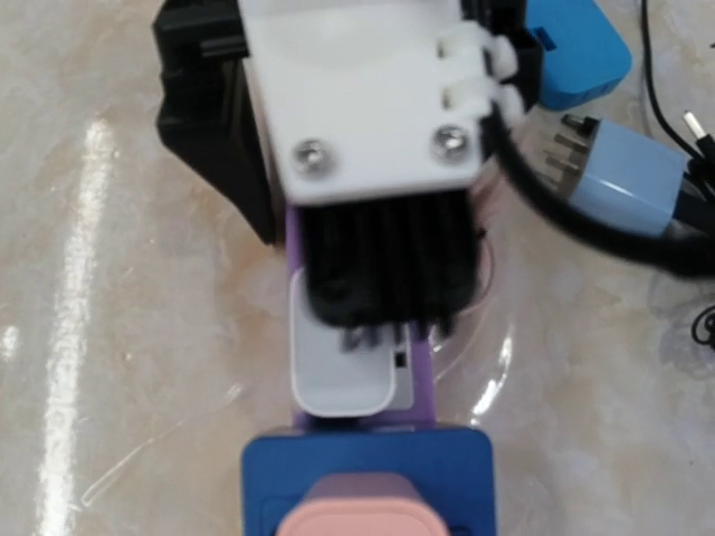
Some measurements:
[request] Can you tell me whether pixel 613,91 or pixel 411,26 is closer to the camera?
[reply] Checking pixel 613,91 against pixel 411,26, the one with less depth is pixel 411,26.
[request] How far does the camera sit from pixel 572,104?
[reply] The depth of pixel 572,104 is 10.2 in.
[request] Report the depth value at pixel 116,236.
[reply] The z-distance from the camera to pixel 116,236 is 8.9 in.
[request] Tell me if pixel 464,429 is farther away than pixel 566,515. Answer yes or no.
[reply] no
